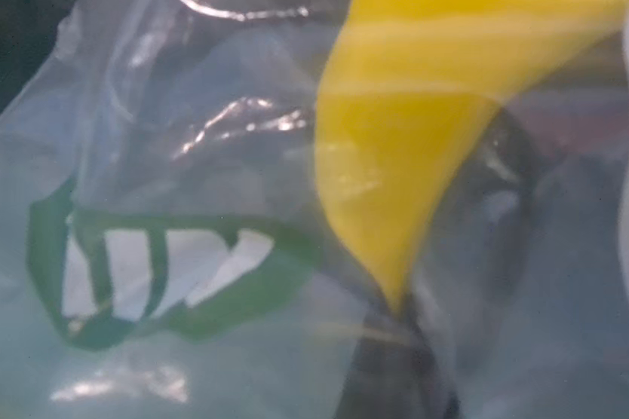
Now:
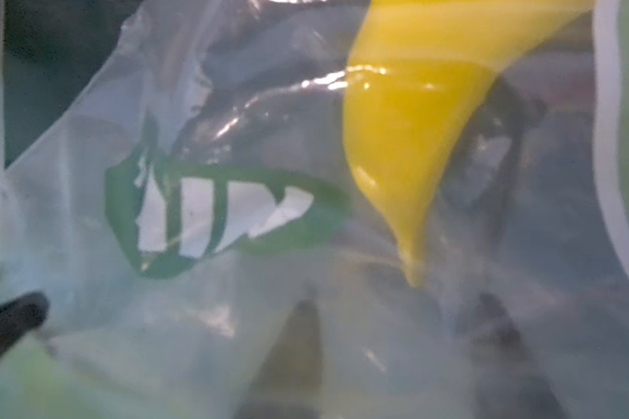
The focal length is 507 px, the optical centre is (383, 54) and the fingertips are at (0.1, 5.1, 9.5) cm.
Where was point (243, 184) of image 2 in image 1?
[185, 232]
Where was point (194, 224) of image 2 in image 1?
[130, 282]
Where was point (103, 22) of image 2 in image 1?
[39, 18]
